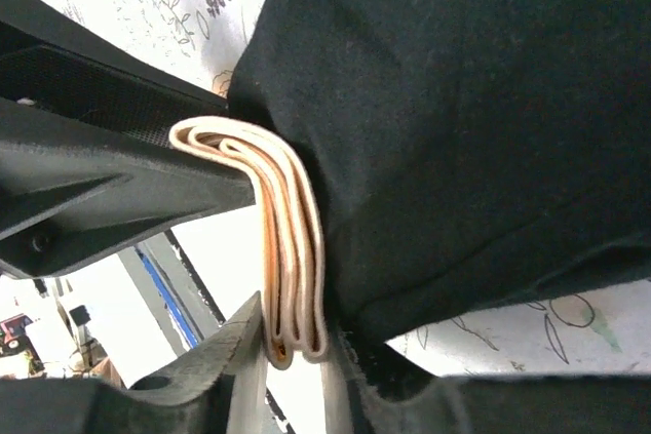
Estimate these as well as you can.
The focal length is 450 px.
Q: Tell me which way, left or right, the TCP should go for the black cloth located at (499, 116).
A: right
